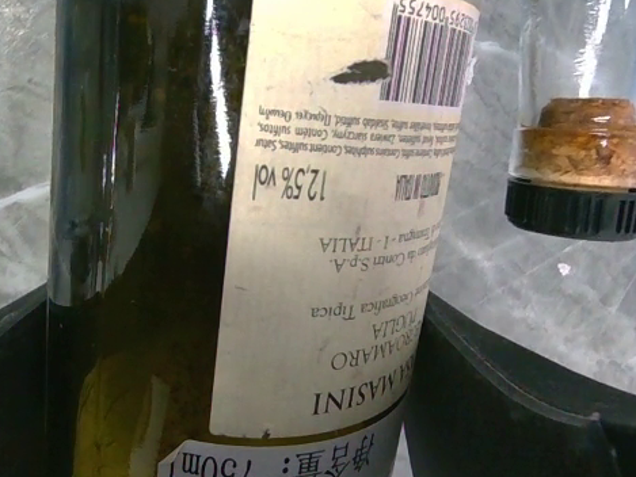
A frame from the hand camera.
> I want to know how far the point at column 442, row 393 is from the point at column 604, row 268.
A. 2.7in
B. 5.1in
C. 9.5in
B.
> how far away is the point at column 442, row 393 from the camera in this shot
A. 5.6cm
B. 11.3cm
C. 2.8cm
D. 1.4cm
B.
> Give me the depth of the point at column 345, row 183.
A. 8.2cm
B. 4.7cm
A.
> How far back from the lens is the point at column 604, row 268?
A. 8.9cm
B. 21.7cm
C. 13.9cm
B.
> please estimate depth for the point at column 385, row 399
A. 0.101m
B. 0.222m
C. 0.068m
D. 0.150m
A.
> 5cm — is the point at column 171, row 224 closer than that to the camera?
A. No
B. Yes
A.
